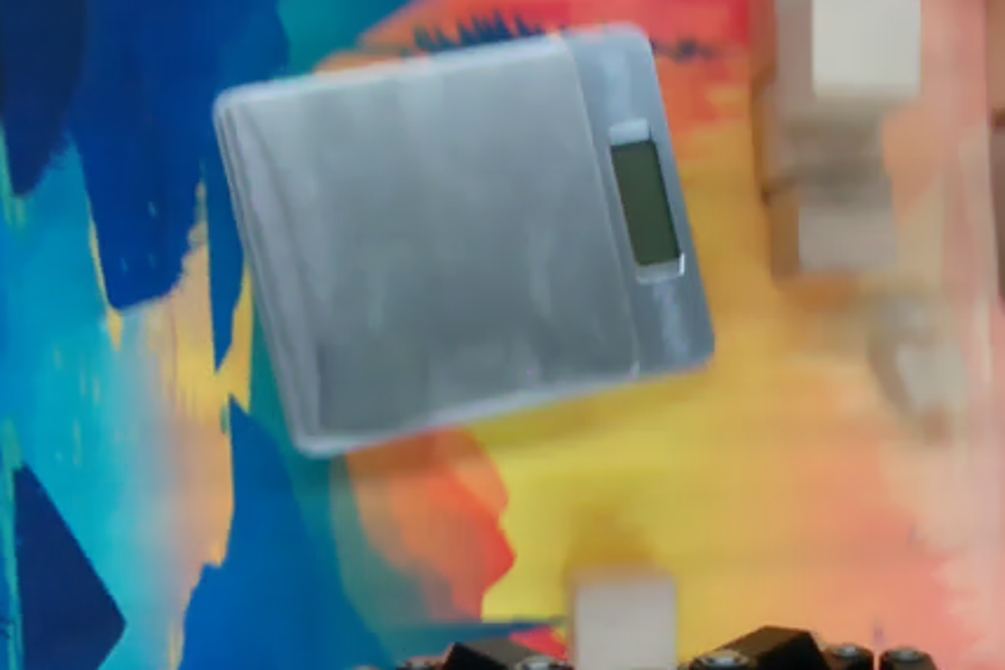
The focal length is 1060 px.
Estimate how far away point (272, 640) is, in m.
0.309
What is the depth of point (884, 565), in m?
0.341
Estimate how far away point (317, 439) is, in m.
0.299
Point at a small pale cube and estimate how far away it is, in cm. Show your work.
Position in the image: (626, 619)
Endpoints: (572, 621), (675, 621)
Apparent size = 675 - 572 = 103 px
Actual size ≈ 2.9 cm
Distance = focal length · actual size / apparent size = 1060 · 2.9 / 103 = 29.8 cm
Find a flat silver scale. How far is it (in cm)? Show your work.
Position in the image: (455, 230)
Endpoints: (253, 278), (679, 184)
Apparent size = √((679 - 253)² + (278 - 184)²) = 436 px
Actual size ≈ 12.6 cm
Distance = focal length · actual size / apparent size = 1060 · 12.6 / 436 = 30.6 cm
